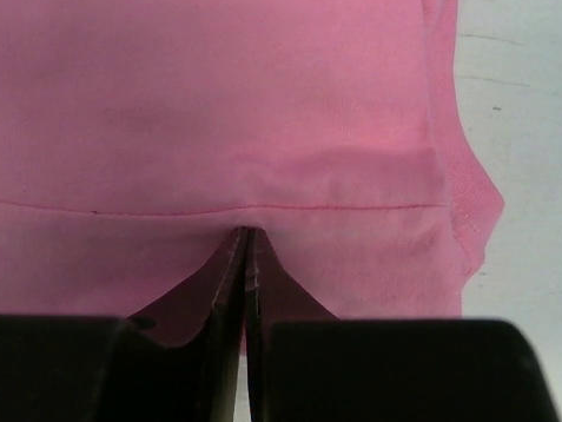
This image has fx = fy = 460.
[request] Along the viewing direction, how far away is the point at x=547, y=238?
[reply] 18.7 cm from the camera.
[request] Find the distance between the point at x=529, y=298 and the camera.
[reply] Roughly 19.4 cm.
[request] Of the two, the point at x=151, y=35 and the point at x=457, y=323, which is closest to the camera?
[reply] the point at x=457, y=323
